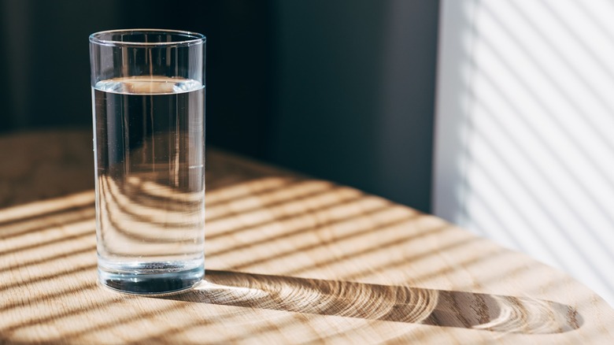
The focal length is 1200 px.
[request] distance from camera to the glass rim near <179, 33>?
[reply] 68.4 cm
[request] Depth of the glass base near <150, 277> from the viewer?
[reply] 67.5 cm
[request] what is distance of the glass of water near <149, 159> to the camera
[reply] 65.7 cm
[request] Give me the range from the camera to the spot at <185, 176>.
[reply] 66.9 cm
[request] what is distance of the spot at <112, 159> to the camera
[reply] 66.4 cm
